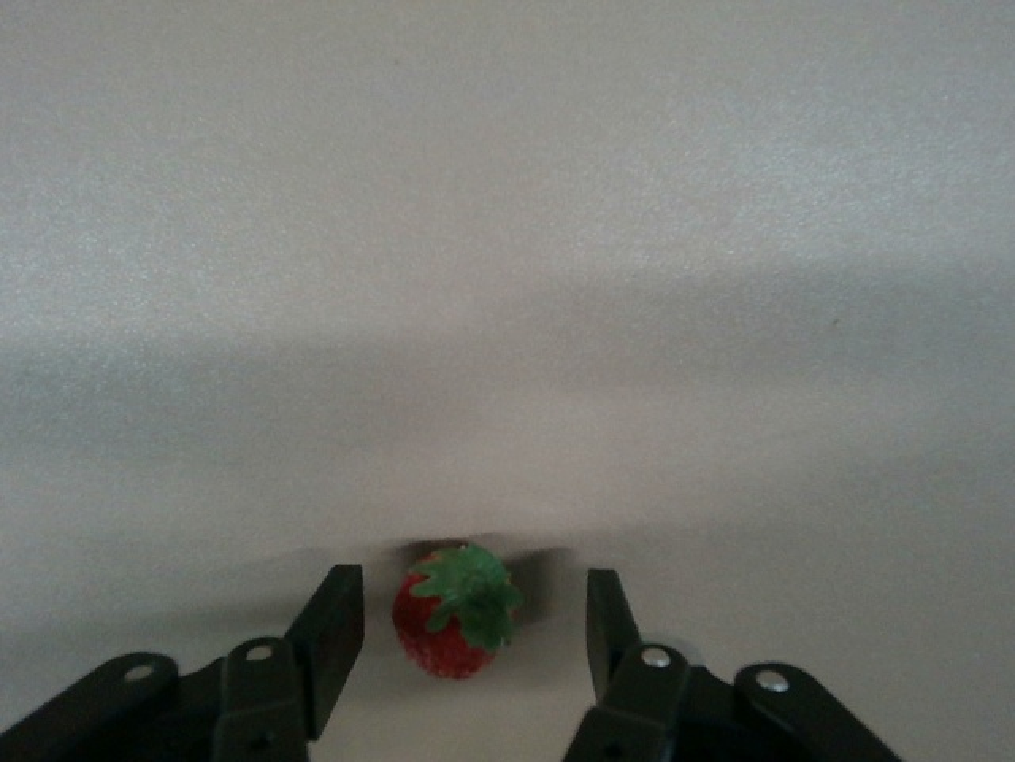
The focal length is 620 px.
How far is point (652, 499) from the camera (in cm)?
17.0
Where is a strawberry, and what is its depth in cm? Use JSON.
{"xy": [455, 599], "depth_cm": 15.3}
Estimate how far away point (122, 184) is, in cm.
15.4
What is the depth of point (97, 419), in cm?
16.2
